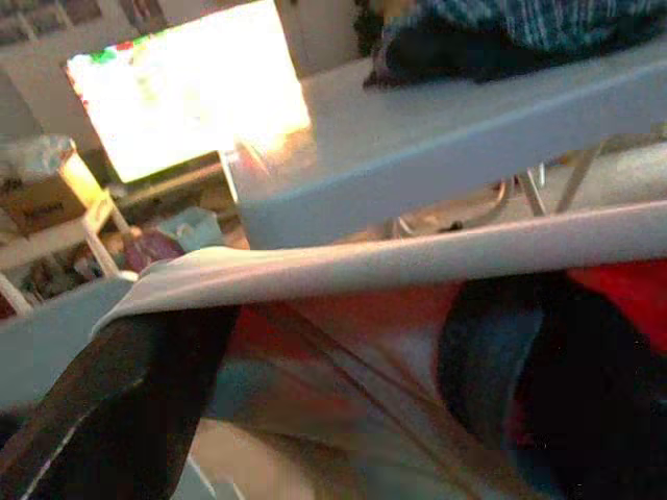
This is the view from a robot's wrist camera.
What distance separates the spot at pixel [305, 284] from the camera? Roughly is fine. Its depth is about 6 centimetres.
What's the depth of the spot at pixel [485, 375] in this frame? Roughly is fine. The camera is 8 centimetres from the spot at pixel [485, 375].
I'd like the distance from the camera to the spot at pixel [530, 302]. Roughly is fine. Approximately 8 centimetres.
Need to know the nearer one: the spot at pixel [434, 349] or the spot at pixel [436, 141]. It's the spot at pixel [434, 349].
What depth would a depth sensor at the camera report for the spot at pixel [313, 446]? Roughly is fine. The depth is 10 centimetres.
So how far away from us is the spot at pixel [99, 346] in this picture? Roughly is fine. Estimated at 6 centimetres.
